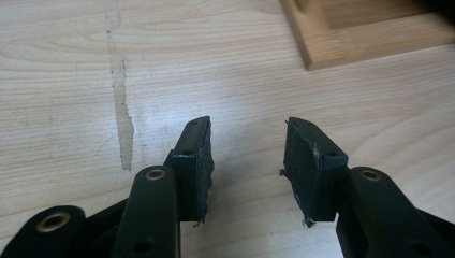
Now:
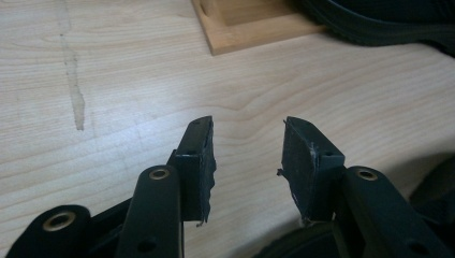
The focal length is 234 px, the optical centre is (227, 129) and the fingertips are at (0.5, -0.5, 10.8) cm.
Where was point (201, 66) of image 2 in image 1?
[291, 85]
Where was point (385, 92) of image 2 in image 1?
out of view
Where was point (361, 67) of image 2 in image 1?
out of view
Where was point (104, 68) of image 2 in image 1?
[161, 80]
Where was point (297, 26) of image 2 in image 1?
[431, 32]
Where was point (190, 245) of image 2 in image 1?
out of view
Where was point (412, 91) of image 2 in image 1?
out of view
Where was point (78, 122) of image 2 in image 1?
[125, 156]
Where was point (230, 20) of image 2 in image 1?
[334, 21]
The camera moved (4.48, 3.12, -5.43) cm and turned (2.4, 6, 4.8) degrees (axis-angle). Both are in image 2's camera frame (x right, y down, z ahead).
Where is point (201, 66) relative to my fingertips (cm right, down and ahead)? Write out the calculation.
Same point in image 1: (291, 85)
Lens distortion: small
Corrected for the turn = (291, 85) rotated by (-2.4, -6, -4.8) degrees = (262, 92)
Disparity in x = 262 - 201 = 61 px
Pixels from centre = 262 - 227 = 35 px
Depth = (focal length * move right - pixels from centre * move ahead) / disparity = (234 * 4.48 - 35 * (-5.43)) / 61 = (1048.32 - (-190.05)) / 61 = 1238.37 / 61 = 20.3 cm
Right of the camera = (x - centre x) * depth / focal length = (201 - 227) * 20.3 / 234 = -2.3 cm
Down from the camera = (y - centre y) * depth / focal length = (66 - 129) * 20.3 / 234 = -5.5 cm
Offset = (right, down, depth) - fingertips = (-2.3, -5.5, 20.3) - (0.5, -0.5, 10.8) = (-2.8, -5.0, 9.5) cm
Between the fingers? no
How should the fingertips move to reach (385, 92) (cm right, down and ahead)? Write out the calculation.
Same point in image 1: out of view, so can't triangulate
Depth by eye ≈ 21.3 cm
Right of the camera ≈ 14.6 cm
Down from the camera ≈ -3.3 cm
Offset = (right, down, depth) - fingertips = (14.6, -3.3, 21.3) - (0.5, -0.5, 10.8) = (14.1, -2.8, 10.5) cm
Between the fingers? no
